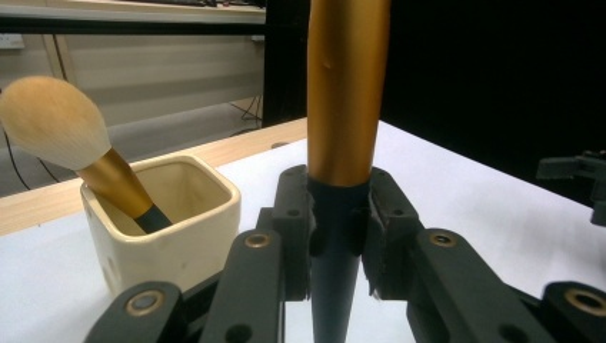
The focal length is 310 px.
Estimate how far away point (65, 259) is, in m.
0.272
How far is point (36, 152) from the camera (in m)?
0.163
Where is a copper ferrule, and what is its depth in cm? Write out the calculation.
Location: (107, 176)
Edge pixels: (95, 160), (139, 215)
Apparent size = sqrt((139 - 95)^2 + (215 - 160)^2) = 70 px
Real size: about 4.3 cm
Distance from the camera = focal length * real size / apparent size = 310 * 4.3 / 70 = 19.0 cm
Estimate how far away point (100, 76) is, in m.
1.241
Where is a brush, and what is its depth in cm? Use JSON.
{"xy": [52, 117], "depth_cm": 16.0}
